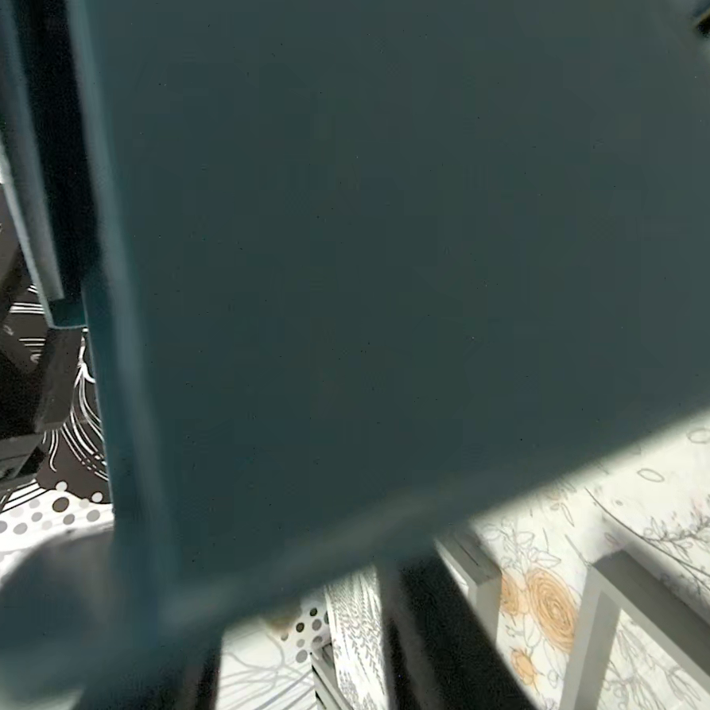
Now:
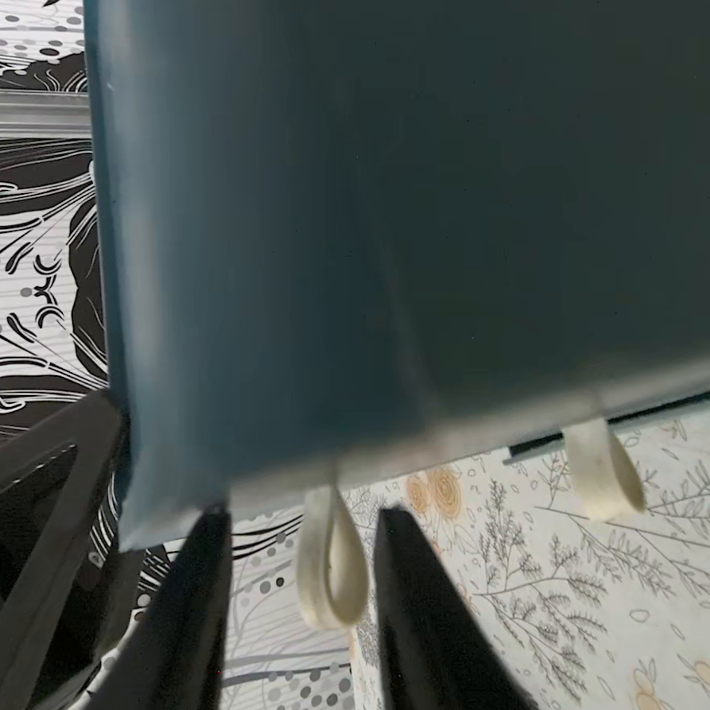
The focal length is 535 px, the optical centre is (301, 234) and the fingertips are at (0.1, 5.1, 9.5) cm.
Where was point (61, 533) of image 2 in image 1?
out of view
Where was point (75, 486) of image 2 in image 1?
out of view
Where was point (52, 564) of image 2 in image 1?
out of view
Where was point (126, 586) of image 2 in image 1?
[62, 371]
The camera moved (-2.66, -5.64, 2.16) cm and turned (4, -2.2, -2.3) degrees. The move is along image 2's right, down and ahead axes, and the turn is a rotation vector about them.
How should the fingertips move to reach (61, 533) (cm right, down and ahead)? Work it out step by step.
Match in image 1: out of view, so can't triangulate
Depth ≈ 15.4 cm
Right of the camera ≈ -6.9 cm
Down from the camera ≈ 8.1 cm
Offset = (right, down, depth) − fingertips = (-6.9, 8.1, 15.4) − (0.1, 5.1, 9.5) = (-7.0, 3.0, 5.9) cm
Between the fingers? no
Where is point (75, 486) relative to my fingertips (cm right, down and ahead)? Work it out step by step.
Match in image 1: out of view, so can't triangulate
Depth ≈ 16.0 cm
Right of the camera ≈ -6.8 cm
Down from the camera ≈ 7.1 cm
Offset = (right, down, depth) − fingertips = (-6.8, 7.1, 16.0) − (0.1, 5.1, 9.5) = (-6.9, 2.0, 6.5) cm
Between the fingers? no
